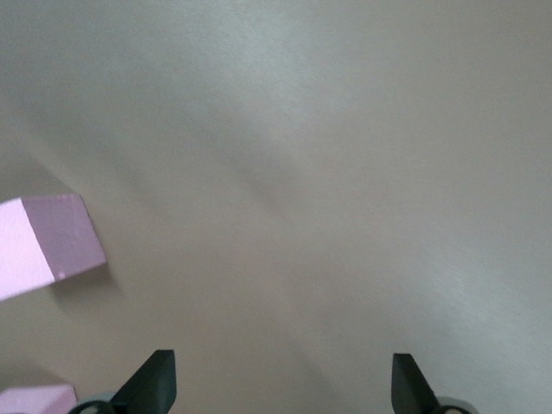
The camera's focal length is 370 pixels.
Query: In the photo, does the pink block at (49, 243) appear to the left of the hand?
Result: yes
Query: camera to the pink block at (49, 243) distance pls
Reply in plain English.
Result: Roughly 25.8 cm from the viewpoint.
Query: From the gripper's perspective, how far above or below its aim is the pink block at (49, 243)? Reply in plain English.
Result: Go 4.6 cm up.
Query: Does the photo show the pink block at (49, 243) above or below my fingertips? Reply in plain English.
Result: In the photo, the pink block at (49, 243) is above the fingertips.
